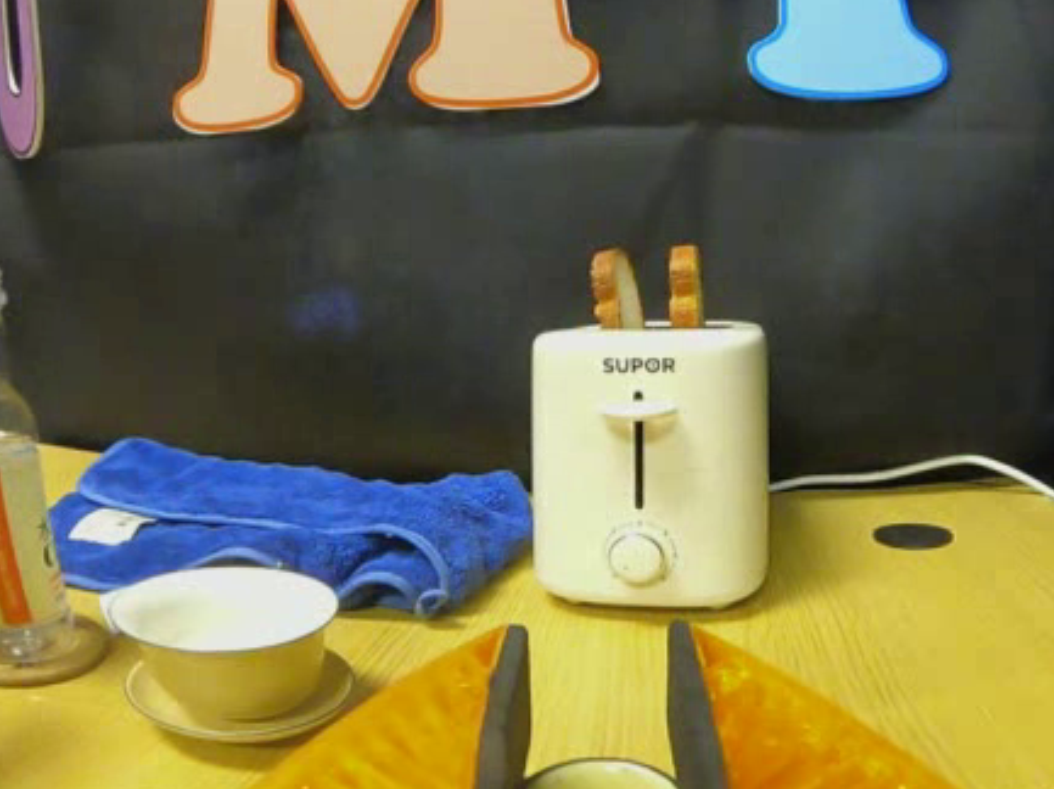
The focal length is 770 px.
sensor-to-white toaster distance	15.1 inches
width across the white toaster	4.9 inches
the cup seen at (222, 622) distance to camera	10.0 inches
